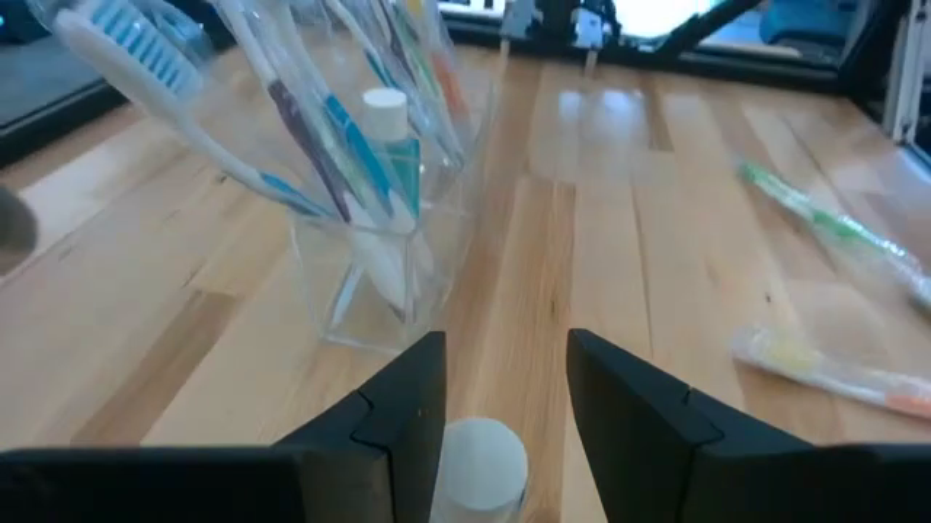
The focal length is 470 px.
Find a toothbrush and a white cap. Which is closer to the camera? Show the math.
Toothbrush: pixel (105, 29), depth ≈ 10.7 cm
White cap: pixel (386, 100), depth ≈ 23.3 cm
Compare the depths: 10.7 < 23.3
Closer to the camera: toothbrush
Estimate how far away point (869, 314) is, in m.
0.28
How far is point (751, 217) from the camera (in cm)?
35.2
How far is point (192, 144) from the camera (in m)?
0.14
